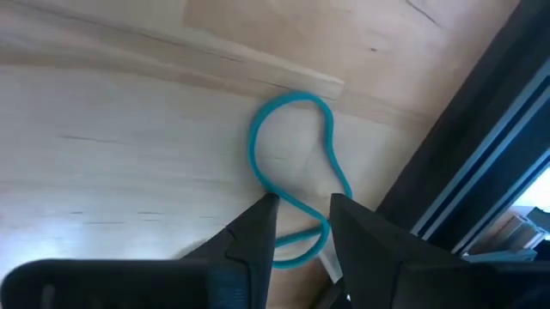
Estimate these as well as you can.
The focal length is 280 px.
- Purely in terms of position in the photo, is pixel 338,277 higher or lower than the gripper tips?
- lower
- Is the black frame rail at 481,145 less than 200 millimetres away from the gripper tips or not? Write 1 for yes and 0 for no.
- 1
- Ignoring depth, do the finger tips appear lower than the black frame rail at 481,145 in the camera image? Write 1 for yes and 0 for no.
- 1
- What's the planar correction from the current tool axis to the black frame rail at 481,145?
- 69 millimetres right / 22 millimetres up
